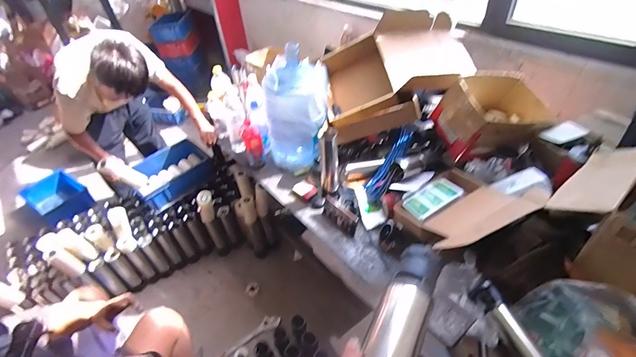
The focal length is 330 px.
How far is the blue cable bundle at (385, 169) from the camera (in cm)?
126.7
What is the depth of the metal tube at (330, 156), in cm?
121.3
